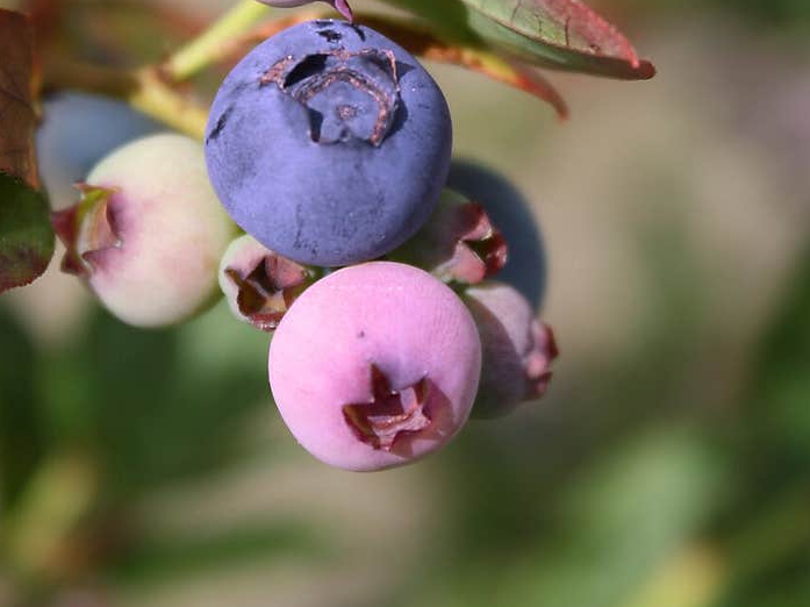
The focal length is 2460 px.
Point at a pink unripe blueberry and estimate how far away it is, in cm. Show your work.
Pixel: (374, 366)
Opposite edges: (288, 428), (464, 305)
Span in the image = √((464 − 288)² + (428 − 305)²) = 215 px
Real span ≈ 1.2 cm
Depth = focal length × real span / span in the image = 2460 × 1.2 / 215 = 13.7 cm
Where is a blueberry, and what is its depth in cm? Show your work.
Pixel: (328, 143)
Opposite edges: (214, 101), (441, 186)
Span in the image = √((441 − 214)² + (186 − 101)²) = 242 px
Real span ≈ 1.3 cm
Depth = focal length × real span / span in the image = 2460 × 1.3 / 242 = 13.2 cm
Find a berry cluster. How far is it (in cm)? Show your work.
Pixel: (328, 247)
Opposite edges: (42, 130), (545, 383)
Span in the image = √((545 − 42)² + (383 − 130)²) = 563 px
Real span ≈ 3.1 cm
Depth = focal length × real span / span in the image = 2460 × 3.1 / 563 = 13.5 cm
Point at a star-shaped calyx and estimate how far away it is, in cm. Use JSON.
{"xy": [342, 93], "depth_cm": 13.4}
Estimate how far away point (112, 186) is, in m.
0.147
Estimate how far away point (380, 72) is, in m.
0.135
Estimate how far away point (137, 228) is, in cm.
14.5
